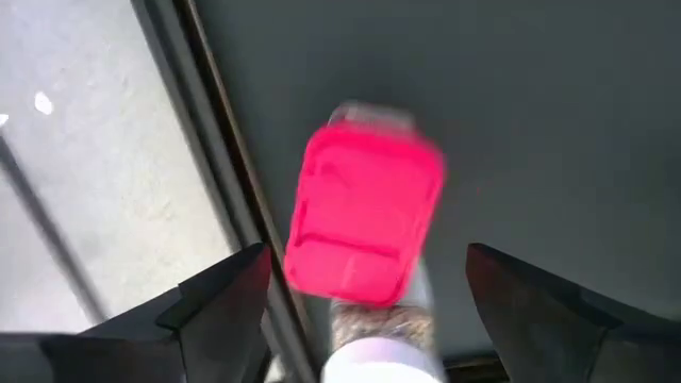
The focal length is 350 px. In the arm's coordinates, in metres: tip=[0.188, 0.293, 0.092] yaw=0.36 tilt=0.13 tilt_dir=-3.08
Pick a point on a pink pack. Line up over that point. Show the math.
Pink pack: pixel (363, 213)
Where the gripper would land: (376, 237)
Gap right in the picture ≈ -0.005 m
Gap up in the picture ≈ 0.009 m
Picture right, in the arm's axes = (cos(yaw), sin(yaw)) = (cos(0.36), sin(0.36)) = (0.936, 0.352)
Picture up, in the arm's axes = (-sin(yaw), cos(yaw)) = (-0.352, 0.936)
Move = gap right × picture right + gap up × picture up = -0.005 × (0.936, 0.352) + 0.009 × (-0.352, 0.936) = (-0.008, 0.007) m
Target = tip + move = (0.188, 0.293) + (-0.008, 0.007) = (0.180, 0.300) m
Length of the move = √((-0.008)² + 0.007²) = 0.011 m
Lined up to begin with (within 0.02 m)? 0.011 < 0.02, so yes
